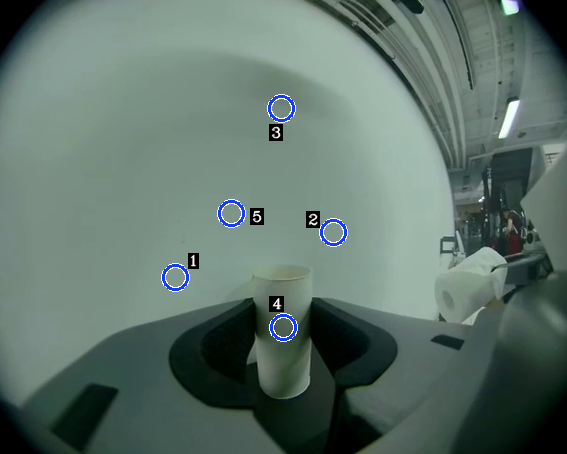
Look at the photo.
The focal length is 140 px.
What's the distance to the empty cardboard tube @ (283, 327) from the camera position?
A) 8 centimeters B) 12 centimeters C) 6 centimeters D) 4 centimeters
A
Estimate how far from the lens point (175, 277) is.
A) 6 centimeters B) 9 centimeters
B
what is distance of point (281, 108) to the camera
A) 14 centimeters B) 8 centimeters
A
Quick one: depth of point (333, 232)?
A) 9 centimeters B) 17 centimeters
B
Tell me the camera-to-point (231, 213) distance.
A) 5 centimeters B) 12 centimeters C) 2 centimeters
B
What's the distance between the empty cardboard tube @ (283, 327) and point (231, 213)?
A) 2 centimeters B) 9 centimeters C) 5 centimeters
B
